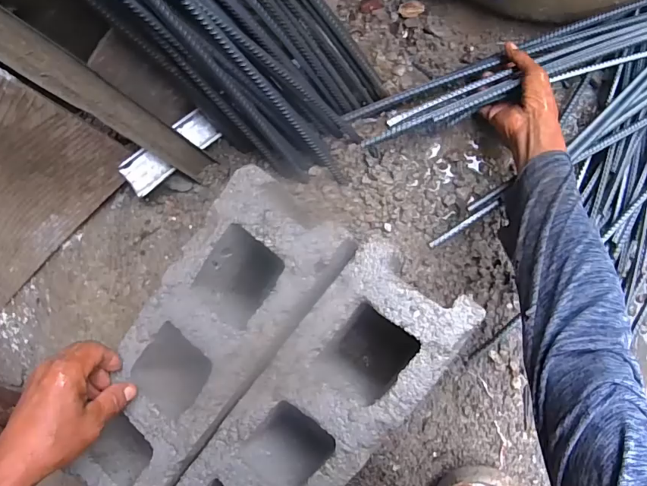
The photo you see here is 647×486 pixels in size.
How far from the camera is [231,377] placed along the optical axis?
0.386 meters

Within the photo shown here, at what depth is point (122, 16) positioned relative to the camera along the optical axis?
34.3 cm

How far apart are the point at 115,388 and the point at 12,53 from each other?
308 mm

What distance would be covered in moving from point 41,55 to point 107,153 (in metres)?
0.214

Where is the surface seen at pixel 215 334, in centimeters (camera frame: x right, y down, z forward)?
(-9.4, 8.0, 39.5)

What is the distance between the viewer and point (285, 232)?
15.70 inches

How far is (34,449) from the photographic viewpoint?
27.3 centimetres

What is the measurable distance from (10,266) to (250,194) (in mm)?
425

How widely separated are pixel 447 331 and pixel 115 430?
379mm

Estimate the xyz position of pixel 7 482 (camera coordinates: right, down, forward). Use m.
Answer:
(-0.232, 0.174, 0.251)

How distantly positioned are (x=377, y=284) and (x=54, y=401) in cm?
27.8

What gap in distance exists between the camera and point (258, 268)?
0.507 metres

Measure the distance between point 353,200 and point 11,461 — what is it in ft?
1.562

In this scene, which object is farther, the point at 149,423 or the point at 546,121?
the point at 546,121

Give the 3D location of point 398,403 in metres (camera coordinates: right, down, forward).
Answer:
(0.064, 0.132, 0.369)

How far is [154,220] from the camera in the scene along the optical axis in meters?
0.605

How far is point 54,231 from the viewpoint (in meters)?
0.570

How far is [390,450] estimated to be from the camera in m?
0.540

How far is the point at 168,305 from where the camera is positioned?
1.347ft
